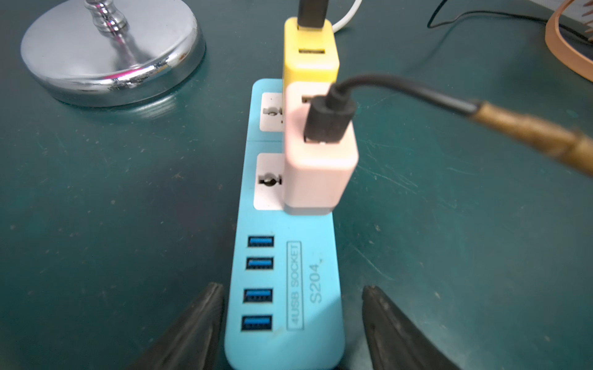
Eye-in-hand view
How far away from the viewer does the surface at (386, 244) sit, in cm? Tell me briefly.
The camera is separated from the surface at (386, 244) by 12.8cm.

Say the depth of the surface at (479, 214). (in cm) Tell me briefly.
Along the camera's viewing axis, the surface at (479, 214) is 14.1cm out.

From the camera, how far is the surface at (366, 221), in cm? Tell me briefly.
The surface at (366, 221) has a depth from the camera of 13.4cm.

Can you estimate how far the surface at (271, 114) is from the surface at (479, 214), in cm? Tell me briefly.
The surface at (479, 214) and the surface at (271, 114) sit about 15.3cm from each other.

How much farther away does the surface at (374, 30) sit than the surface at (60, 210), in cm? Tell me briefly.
Along the optical axis, the surface at (374, 30) is offset behind the surface at (60, 210) by 10.9cm.

